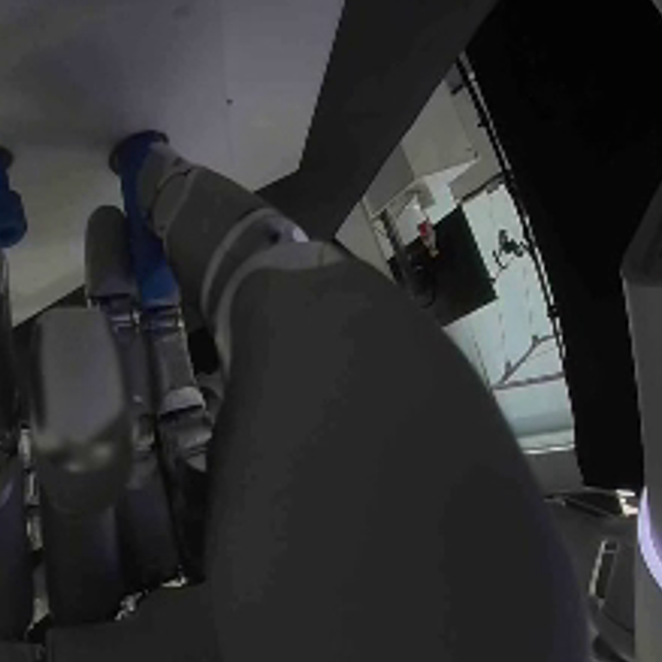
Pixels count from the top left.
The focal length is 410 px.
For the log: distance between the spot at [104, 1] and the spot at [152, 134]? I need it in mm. My estimate is 52 millimeters.
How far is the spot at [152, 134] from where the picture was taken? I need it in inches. Somewhere near 4.8 inches.
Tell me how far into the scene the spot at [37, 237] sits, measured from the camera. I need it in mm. It's about 133 millimeters away.
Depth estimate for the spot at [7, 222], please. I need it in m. Roughly 0.080 meters.
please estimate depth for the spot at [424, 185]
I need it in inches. Looks like 64.4 inches.
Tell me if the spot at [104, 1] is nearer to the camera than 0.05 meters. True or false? false
